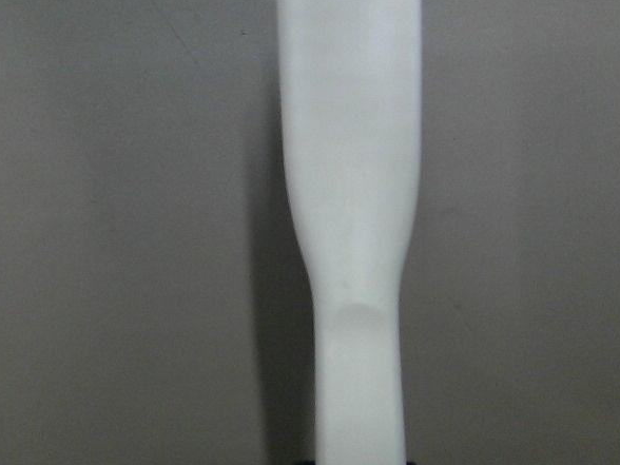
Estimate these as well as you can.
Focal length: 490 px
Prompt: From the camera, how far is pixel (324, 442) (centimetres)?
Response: 14.5

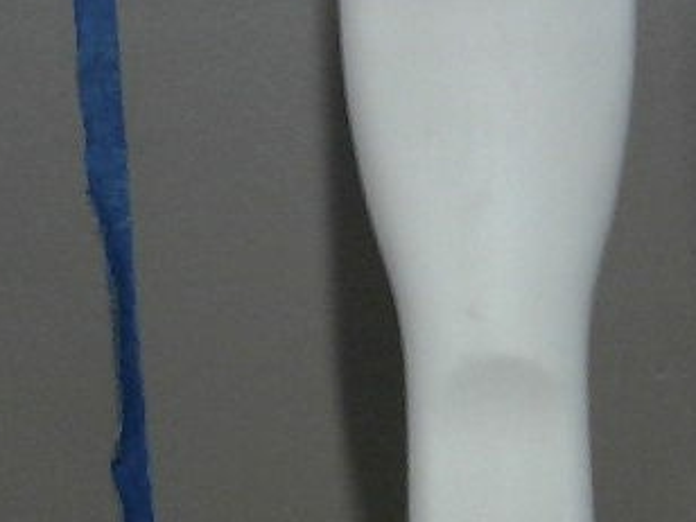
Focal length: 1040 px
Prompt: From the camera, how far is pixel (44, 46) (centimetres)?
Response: 23.7

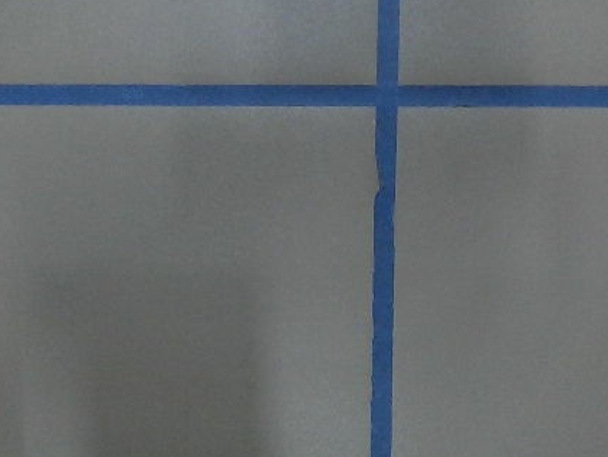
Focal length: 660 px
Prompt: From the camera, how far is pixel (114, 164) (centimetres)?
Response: 31.4

